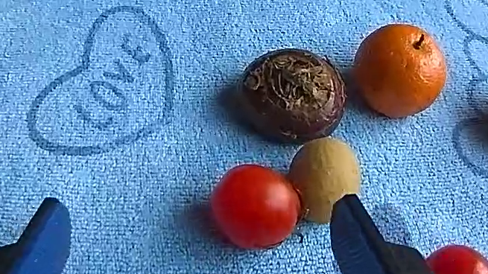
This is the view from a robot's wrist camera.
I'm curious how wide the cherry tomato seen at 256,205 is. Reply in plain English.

Roughly 2.7 cm.

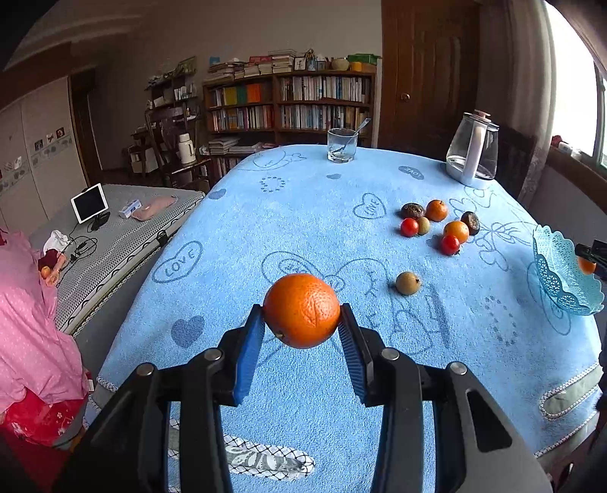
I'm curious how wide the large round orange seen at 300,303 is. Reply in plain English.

Roughly 3.6 cm.

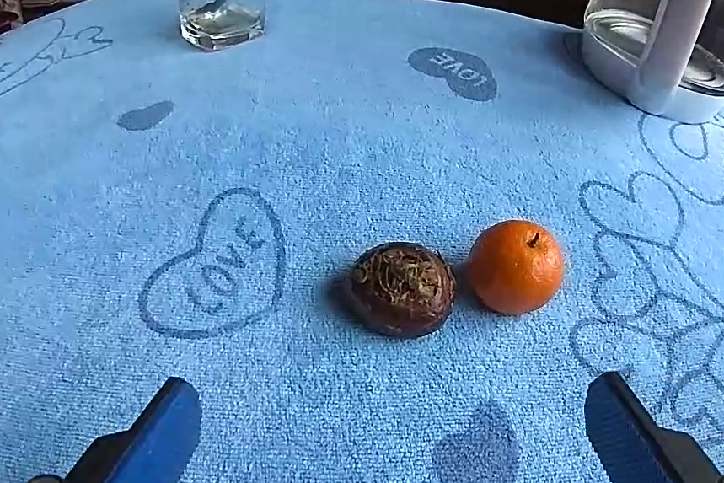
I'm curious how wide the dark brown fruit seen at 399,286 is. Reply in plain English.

Roughly 4.0 cm.

